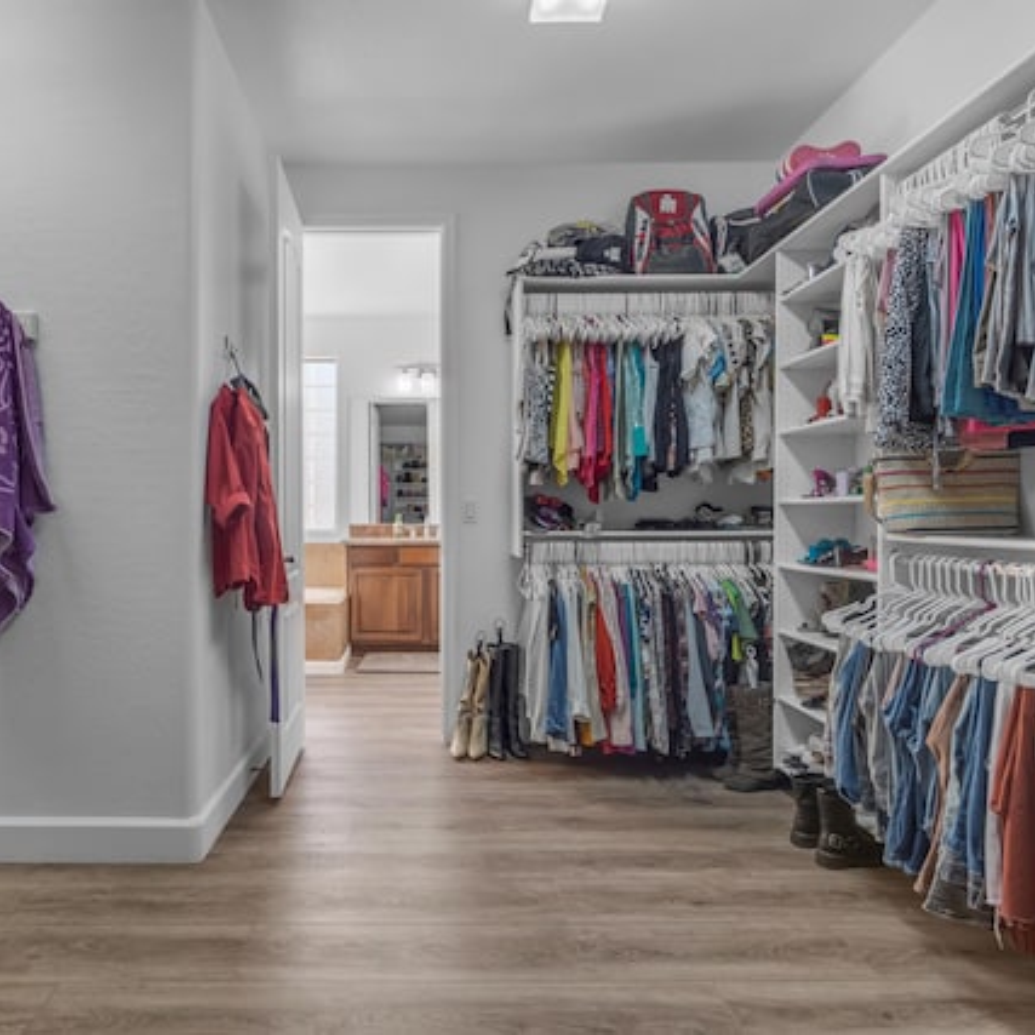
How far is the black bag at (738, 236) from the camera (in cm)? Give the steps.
Opposite edges: (735, 210), (735, 273)
True size ~ 27.3 cm
Size in pixels = 273 - 210 = 63 px
Focal length ~ 840 px
Distance = focal length * true size / size in pixels = 840 * 27.3 / 63 = 364.0 cm
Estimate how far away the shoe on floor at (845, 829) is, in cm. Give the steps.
Opposite edges: (830, 786), (830, 868)
True size ~ 24.6 cm
Size in pixels = 868 - 786 = 82 px
Distance = focal length * true size / size in pixels = 840 * 24.6 / 82 = 252.0 cm
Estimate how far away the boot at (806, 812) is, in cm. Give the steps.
Opposite edges: (807, 775), (804, 849)
True size ~ 23.3 cm
Size in pixels = sqrt((807 - 804)**2 + (849 - 775)**2) = 74 px
Distance = focal length * true size / size in pixels = 840 * 23.3 / 74 = 264.5 cm
